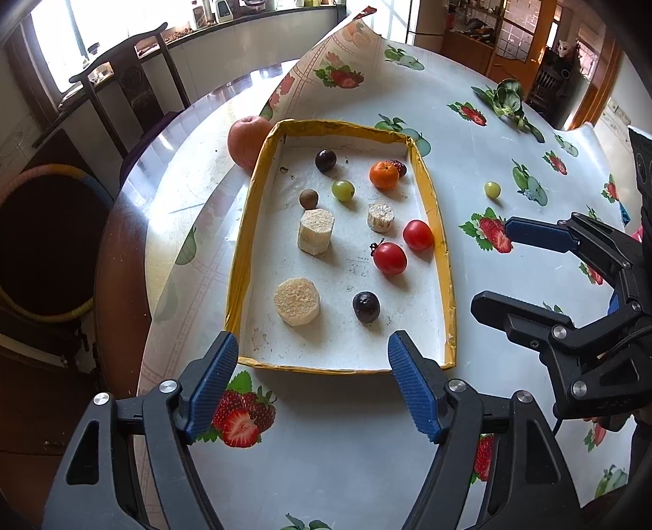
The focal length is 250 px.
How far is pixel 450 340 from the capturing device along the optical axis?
19.0cm

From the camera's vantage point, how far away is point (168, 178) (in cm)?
36.3

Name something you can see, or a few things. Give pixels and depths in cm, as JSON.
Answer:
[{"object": "green grape", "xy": [343, 190], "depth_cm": 27.8}, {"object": "mandarin", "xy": [383, 175], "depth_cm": 28.1}, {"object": "loose grape", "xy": [492, 189], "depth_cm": 30.2}, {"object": "apple", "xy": [247, 141], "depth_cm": 28.0}, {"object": "tablecloth", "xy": [345, 451], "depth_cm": 17.8}, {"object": "dark plum", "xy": [366, 306], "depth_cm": 21.3}]

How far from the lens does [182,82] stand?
0.784 meters

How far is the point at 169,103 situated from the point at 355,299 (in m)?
1.214

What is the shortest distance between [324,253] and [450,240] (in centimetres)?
15.1

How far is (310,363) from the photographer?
208 millimetres

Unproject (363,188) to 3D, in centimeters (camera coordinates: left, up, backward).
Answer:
(-4.8, 9.4, -30.3)

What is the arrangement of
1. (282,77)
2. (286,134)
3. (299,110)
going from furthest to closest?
(282,77) > (299,110) > (286,134)

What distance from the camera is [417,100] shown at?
36.8 cm

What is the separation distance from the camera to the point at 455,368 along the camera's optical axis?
0.675ft

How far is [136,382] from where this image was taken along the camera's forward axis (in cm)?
21.7

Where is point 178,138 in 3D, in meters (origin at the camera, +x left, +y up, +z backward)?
(0.305, 0.269, -0.420)

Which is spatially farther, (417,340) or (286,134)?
(286,134)

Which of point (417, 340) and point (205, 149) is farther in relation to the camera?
point (205, 149)

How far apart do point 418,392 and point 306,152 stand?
1.063ft

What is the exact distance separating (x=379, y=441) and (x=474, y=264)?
0.708 feet

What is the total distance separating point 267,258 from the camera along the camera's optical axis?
25.3 cm
